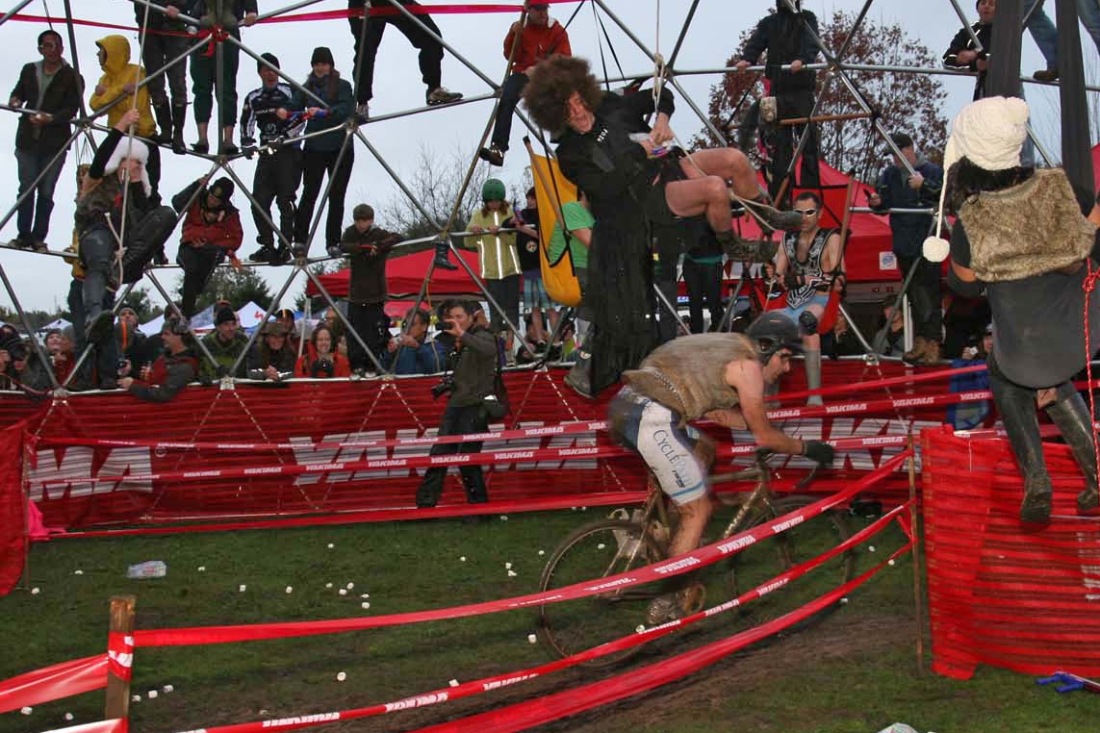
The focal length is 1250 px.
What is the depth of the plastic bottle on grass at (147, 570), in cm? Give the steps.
Edges: (126, 571), (167, 568)
Actual span: about 29.5 cm
Span in the image = sqrt((167 - 126)^2 + (571 - 568)^2) = 41 px
Depth = focal length * actual span / span in the image = 1250 * 29.5 / 41 = 899.4 cm
